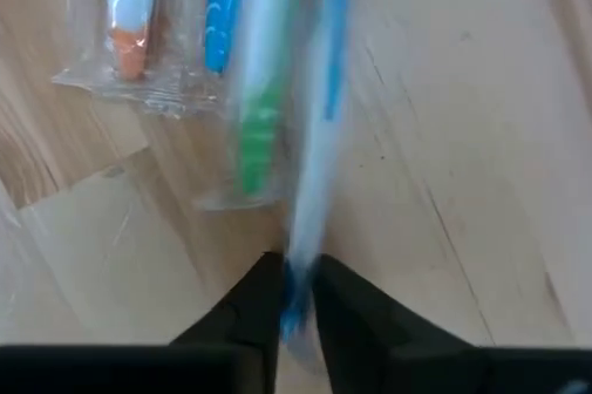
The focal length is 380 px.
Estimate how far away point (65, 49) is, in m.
0.102
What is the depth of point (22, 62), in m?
0.103
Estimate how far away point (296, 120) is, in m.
0.101
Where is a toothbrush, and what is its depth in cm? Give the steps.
Pixel: (129, 42)
Opposite edges: (109, 35), (148, 35)
Size in pixels = 148 - 109 = 39 px
Physical size ≈ 1.0 cm
Depth = focal length · physical size / size in pixels = 380 · 1.0 / 39 = 9.7 cm
